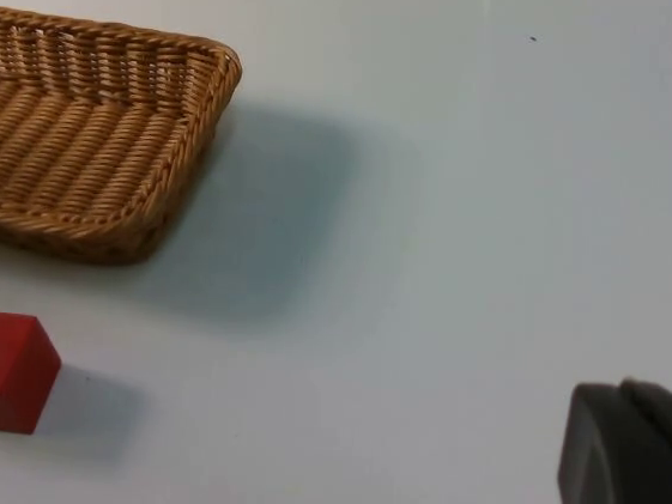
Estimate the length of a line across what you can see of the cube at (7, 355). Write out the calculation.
Real size: about 6.5 cm
Endpoints: (0, 430), (12, 314)
Size in pixels = sqrt((12 - 0)^2 + (430 - 314)^2) = 117 px
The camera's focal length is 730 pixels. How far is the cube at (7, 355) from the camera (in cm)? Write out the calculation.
Distance from the camera = focal length * real size / size in pixels = 730 * 6.5 / 117 = 40.6 cm
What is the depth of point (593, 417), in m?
0.11
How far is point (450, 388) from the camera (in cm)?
43.7
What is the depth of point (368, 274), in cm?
49.4
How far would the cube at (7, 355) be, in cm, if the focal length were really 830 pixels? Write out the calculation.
Distance from the camera = focal length * real size / size in pixels = 830 * 6.5 / 117 = 46.1 cm
